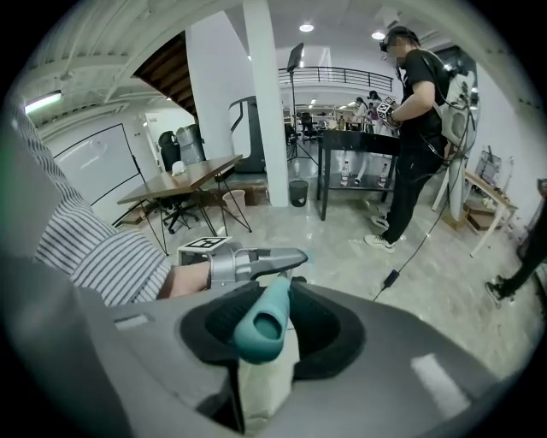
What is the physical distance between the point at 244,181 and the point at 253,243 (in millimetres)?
904

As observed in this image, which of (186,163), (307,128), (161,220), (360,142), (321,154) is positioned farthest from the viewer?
(307,128)

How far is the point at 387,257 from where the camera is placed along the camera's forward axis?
85.6 cm

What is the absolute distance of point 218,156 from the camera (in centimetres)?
163.8

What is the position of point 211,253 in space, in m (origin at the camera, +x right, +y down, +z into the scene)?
(-0.084, 0.048, 0.160)

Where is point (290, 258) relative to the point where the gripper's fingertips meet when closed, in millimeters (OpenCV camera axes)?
(30, 7, 77)

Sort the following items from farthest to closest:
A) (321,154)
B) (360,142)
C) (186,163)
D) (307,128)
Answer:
(307,128) > (186,163) > (321,154) > (360,142)

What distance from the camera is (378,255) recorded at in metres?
0.889

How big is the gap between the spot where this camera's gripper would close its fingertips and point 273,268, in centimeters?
7.4

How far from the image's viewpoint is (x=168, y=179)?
0.678 metres

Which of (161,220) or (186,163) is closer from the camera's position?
(161,220)

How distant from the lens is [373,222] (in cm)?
116.6

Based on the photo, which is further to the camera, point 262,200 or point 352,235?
point 262,200

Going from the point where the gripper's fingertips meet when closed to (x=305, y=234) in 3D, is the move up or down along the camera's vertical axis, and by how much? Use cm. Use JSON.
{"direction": "down", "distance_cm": 10.7}

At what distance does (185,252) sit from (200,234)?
1399 mm

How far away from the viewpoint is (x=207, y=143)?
1.453 meters

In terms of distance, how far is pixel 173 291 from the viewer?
0.114 meters

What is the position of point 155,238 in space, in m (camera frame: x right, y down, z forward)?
(-1.629, 0.278, 1.382)

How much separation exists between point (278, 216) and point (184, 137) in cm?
268.5

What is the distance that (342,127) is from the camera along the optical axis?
107.2cm

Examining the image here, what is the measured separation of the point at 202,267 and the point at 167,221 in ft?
7.178

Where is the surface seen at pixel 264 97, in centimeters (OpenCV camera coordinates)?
(-9.3, -112.3, 94.9)

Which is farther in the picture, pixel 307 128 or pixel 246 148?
pixel 307 128

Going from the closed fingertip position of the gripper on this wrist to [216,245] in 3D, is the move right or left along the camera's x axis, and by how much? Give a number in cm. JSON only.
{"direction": "left", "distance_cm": 7.8}

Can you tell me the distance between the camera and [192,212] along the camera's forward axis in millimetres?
1763

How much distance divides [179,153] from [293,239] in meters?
1.705

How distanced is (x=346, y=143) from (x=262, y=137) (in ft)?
2.604
